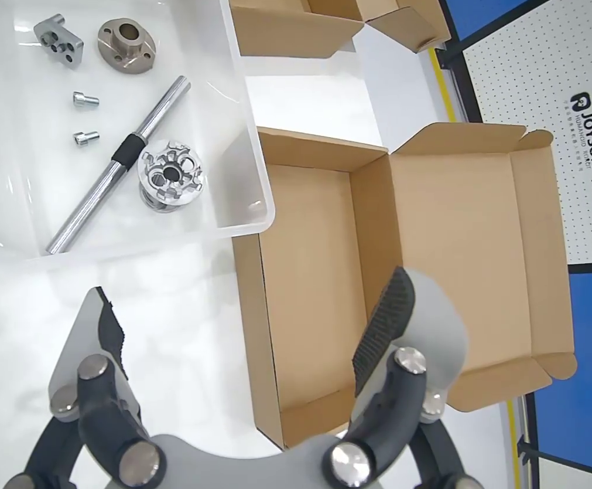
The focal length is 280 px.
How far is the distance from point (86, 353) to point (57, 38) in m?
0.306

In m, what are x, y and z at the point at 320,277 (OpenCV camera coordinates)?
(0.030, 0.046, 0.379)

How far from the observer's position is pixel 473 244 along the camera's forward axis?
0.409 m

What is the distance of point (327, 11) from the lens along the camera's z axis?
42.2cm

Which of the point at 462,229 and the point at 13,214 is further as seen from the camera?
the point at 462,229

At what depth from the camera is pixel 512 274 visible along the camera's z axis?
425 mm

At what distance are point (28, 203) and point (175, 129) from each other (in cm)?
15.5

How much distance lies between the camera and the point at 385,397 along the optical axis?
7.1 cm

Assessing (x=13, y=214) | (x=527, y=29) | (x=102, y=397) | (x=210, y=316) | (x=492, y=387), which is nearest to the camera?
(x=102, y=397)

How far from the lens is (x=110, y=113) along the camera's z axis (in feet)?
0.832

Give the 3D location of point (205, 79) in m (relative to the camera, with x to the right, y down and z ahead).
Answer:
(-0.098, -0.177, 0.294)

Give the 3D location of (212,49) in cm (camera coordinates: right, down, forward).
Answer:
(-8.4, -19.4, 27.2)

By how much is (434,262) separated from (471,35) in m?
2.024

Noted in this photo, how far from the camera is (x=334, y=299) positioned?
1.275 ft

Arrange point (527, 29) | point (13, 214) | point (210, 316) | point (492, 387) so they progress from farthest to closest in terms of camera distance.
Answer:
1. point (527, 29)
2. point (492, 387)
3. point (210, 316)
4. point (13, 214)

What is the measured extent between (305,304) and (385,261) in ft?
0.412

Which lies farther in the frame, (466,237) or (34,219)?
(466,237)

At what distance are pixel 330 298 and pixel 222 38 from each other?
31.8cm

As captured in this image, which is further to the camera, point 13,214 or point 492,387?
point 492,387

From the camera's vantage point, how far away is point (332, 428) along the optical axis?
0.294m

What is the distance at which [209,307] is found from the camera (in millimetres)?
292

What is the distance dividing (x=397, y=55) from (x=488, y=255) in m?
1.755

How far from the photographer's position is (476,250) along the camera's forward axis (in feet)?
1.347
